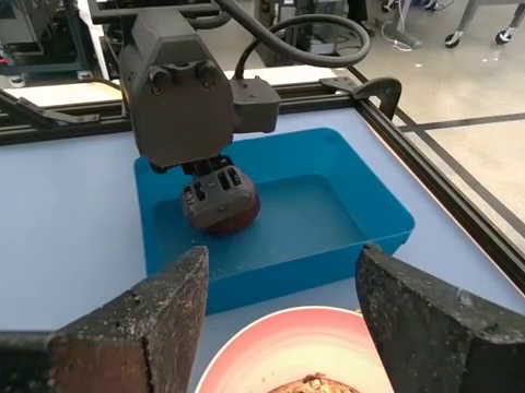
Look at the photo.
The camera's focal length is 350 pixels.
How far is the blue bin at (374, 207) in front of your fingers, counting only the gripper's forward direction (millimetres)?
263 mm
In image terms, is the blue bin at (374, 207) left of the end effector?
no
